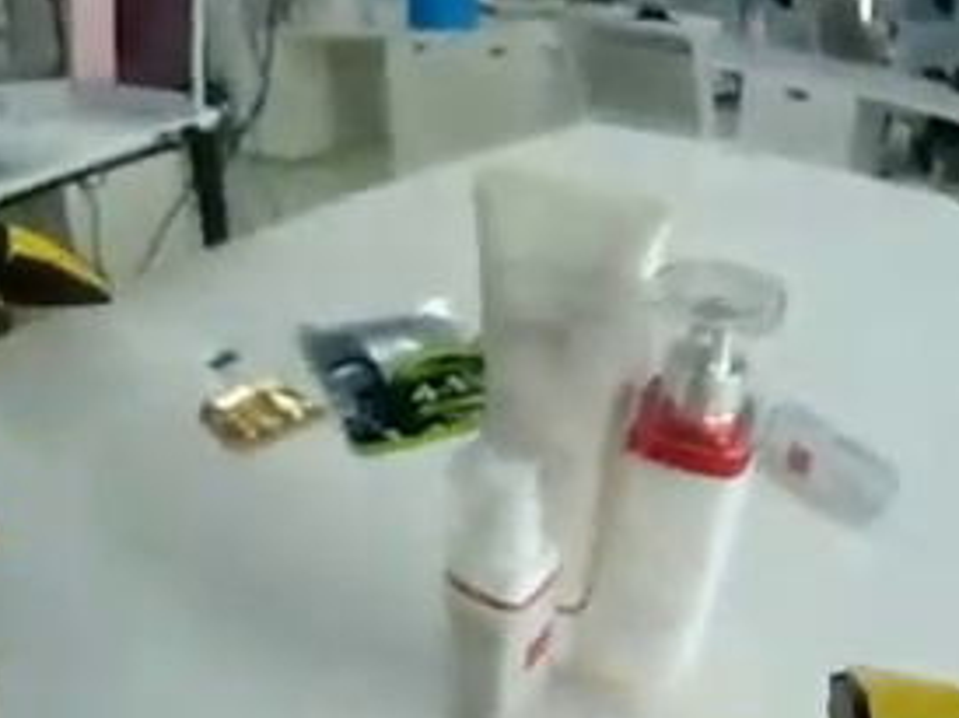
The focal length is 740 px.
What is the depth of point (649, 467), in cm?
20.4
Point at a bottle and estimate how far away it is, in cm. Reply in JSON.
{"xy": [498, 551], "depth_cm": 20.3}
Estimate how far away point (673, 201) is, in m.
0.807
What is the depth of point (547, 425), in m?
0.231
